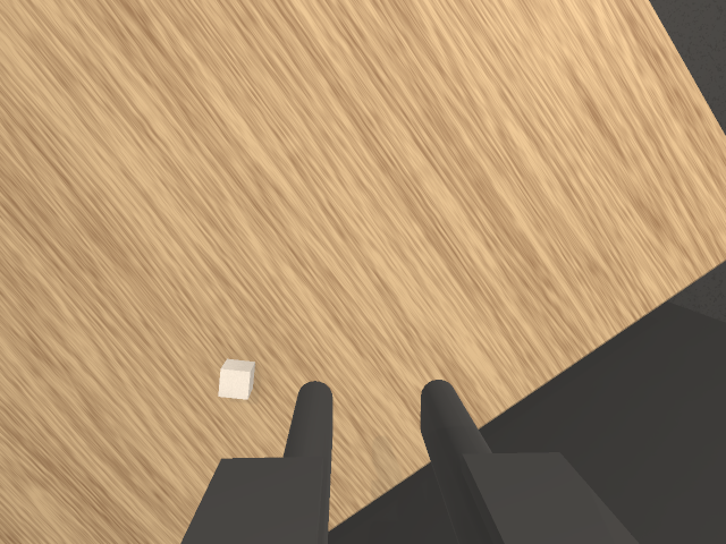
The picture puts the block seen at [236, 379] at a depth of 0.302m.
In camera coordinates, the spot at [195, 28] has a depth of 0.284m.
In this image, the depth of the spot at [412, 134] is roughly 0.299m.
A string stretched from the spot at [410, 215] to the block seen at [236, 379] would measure 0.142m.
